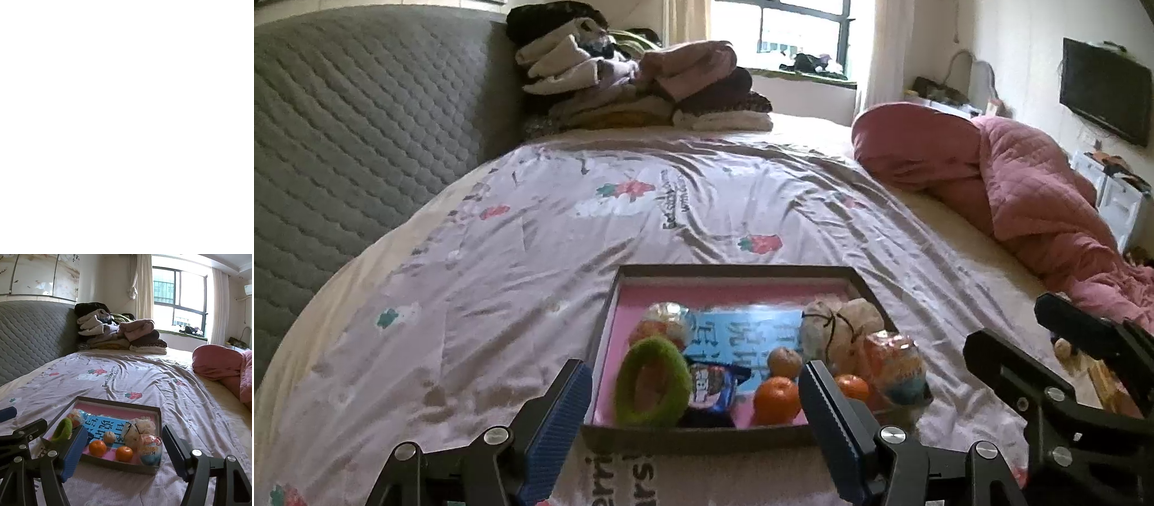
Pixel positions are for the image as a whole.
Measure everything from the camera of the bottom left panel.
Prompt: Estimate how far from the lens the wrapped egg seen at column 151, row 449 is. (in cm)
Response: 22.8 cm.

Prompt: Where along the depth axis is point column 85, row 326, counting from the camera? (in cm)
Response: 131.6 cm.

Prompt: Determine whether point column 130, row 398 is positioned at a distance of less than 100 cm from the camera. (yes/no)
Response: Yes.

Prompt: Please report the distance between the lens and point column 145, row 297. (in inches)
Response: 88.6 in.

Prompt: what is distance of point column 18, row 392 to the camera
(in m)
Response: 0.471 m.

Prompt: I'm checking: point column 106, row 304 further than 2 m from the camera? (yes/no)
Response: Yes.

